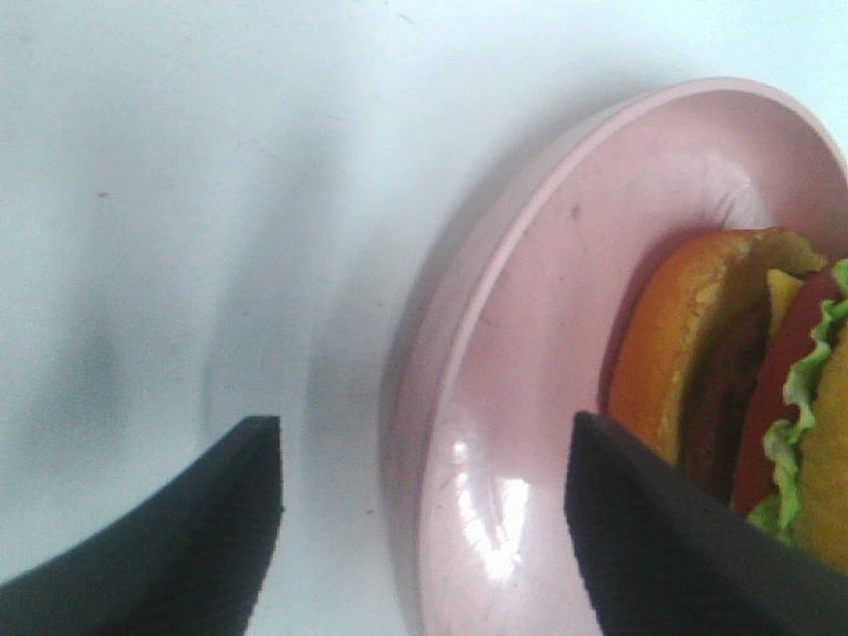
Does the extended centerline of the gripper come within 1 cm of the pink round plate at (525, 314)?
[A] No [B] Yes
A

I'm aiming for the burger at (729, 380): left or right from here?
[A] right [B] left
A

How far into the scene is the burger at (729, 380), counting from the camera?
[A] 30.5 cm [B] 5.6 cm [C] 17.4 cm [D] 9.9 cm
C

